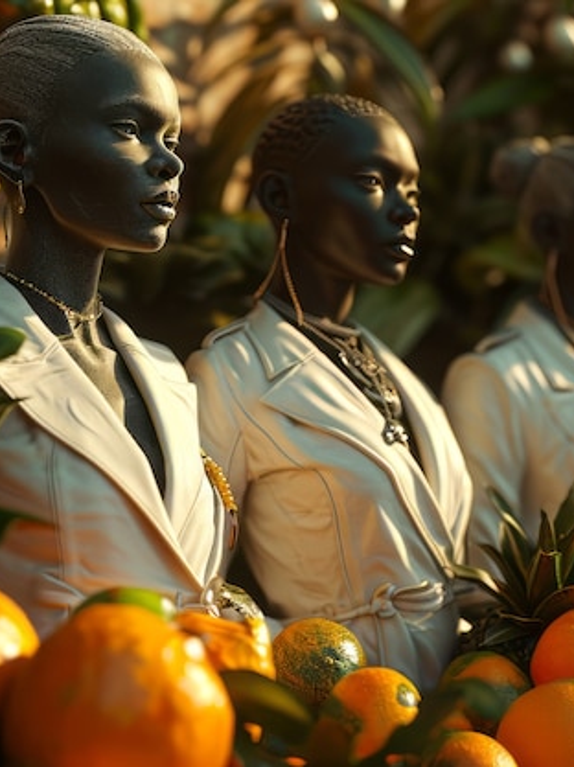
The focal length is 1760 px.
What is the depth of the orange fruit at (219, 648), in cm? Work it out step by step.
Opposite edges: (176, 615), (274, 675)
Actual size ≈ 8.7 cm
Apparent size = √((274 - 176)² + (675 - 615)²) = 115 px
Depth = focal length · actual size / apparent size = 1760 · 8.7 / 115 = 133.1 cm
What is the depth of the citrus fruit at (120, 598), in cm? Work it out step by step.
Opposite edges: (81, 602), (177, 610)
Actual size ≈ 6.7 cm
Apparent size = √((177 - 81)² + (610 - 602)²) = 96 px
Depth = focal length · actual size / apparent size = 1760 · 6.7 / 96 = 122.8 cm
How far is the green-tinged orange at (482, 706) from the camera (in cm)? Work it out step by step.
Opposite edges: (441, 682), (530, 682)
Actual size ≈ 8.6 cm
Apparent size = 530 - 441 = 89 px
Depth = focal length · actual size / apparent size = 1760 · 8.6 / 89 = 170.1 cm
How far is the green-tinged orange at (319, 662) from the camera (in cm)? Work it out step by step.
Opposite edges: (282, 683), (347, 628)
Actual size ≈ 8.0 cm
Apparent size = √((347 - 282)² + (683 - 628)²) = 85 px
Depth = focal length · actual size / apparent size = 1760 · 8.0 / 85 = 165.6 cm
